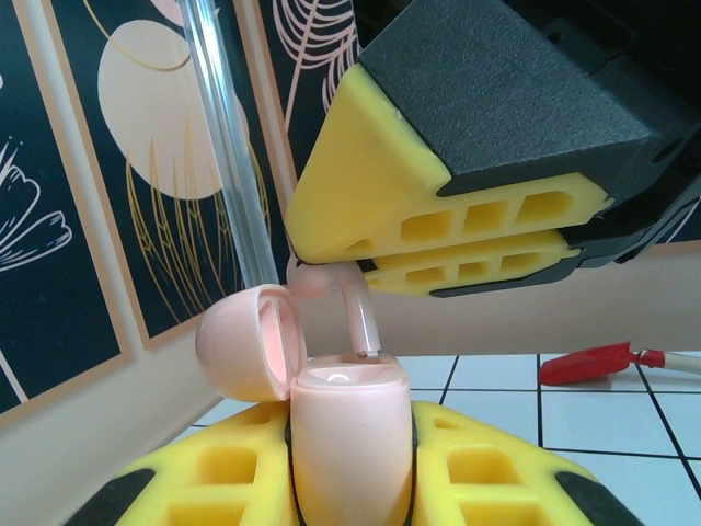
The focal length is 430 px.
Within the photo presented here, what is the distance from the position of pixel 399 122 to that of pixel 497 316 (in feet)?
1.892

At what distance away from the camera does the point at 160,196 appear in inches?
23.01

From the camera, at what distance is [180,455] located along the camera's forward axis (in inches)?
2.67

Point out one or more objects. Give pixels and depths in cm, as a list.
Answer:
- pale pink charging case [351, 438]: 6.3 cm
- held pale pink earbud [356, 301]: 9.2 cm
- lid [246, 340]: 7.6 cm

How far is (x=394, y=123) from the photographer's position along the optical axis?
0.256 ft

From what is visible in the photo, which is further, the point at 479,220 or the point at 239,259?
the point at 239,259

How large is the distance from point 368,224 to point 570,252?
0.054m

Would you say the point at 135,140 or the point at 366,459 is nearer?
the point at 366,459

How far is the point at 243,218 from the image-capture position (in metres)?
0.717

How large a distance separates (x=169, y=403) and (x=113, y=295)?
0.521ft

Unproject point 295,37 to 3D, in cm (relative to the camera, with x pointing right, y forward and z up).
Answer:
(-7.8, 63.1, 33.3)

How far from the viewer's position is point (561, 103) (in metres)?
0.072

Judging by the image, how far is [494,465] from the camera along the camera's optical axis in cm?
6.9

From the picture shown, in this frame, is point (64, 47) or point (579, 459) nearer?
point (579, 459)

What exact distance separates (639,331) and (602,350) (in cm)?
12.2

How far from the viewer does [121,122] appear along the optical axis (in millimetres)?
539

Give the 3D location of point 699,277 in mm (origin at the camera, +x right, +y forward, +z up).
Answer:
(415, 508, -15)

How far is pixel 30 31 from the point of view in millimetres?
450
